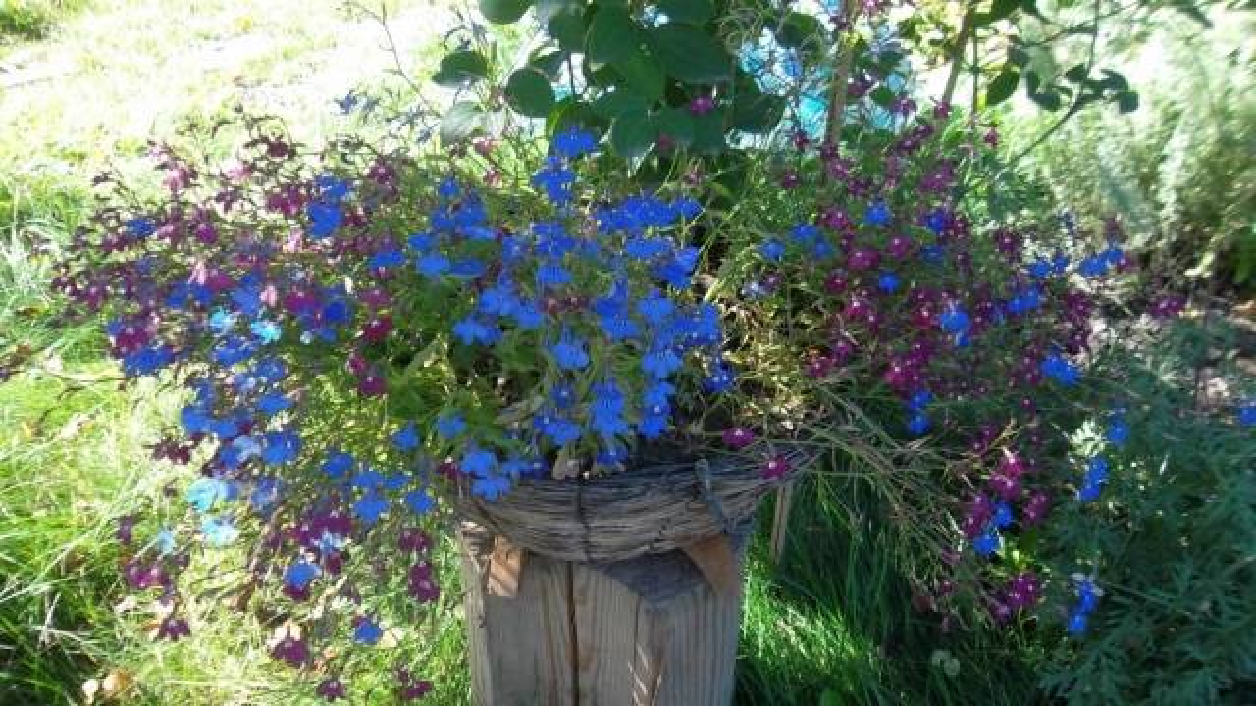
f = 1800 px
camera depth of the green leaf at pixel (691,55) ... 43.0 inches
